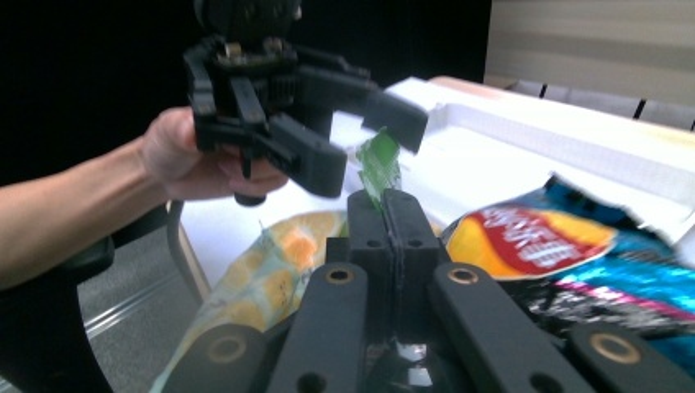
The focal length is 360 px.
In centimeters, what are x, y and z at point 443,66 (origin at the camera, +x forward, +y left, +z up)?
(137.4, -37.3, 50.2)

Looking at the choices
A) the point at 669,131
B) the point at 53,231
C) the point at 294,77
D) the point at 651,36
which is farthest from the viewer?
the point at 651,36

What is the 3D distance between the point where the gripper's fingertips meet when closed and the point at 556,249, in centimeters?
7.5

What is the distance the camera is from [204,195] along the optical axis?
28.4 centimetres

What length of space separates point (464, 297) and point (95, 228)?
32.1 cm

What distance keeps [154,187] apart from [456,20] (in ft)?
4.333

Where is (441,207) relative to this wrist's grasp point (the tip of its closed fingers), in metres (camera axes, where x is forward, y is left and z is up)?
(0.281, -0.096, -0.006)

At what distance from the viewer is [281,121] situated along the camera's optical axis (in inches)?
6.19

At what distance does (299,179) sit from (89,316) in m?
1.593

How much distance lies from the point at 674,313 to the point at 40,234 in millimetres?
386

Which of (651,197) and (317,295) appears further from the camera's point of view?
(651,197)

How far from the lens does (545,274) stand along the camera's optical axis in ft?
0.412

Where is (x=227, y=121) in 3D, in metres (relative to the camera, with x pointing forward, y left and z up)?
(0.167, 0.056, 0.035)

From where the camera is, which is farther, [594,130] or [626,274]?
[594,130]

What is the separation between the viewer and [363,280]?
0.227 feet

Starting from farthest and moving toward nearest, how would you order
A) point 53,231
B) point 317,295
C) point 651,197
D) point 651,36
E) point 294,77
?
point 651,36 > point 651,197 > point 53,231 > point 294,77 > point 317,295

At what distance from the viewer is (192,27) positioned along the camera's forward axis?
92.1cm

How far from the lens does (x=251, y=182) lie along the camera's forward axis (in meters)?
0.254

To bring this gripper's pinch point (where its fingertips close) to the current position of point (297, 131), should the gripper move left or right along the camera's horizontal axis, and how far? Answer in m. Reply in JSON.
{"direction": "left", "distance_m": 0.030}

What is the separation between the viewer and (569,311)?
0.347 ft

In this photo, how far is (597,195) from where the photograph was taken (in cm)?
36.0

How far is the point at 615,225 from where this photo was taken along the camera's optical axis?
0.150m

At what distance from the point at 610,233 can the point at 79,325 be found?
1.641ft

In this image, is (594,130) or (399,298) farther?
(594,130)

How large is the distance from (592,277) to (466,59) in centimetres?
144.1

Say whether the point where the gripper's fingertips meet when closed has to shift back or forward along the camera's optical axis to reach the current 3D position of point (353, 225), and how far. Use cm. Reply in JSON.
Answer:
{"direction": "back", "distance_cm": 2.2}

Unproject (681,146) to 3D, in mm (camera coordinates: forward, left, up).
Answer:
(428, -403, 60)
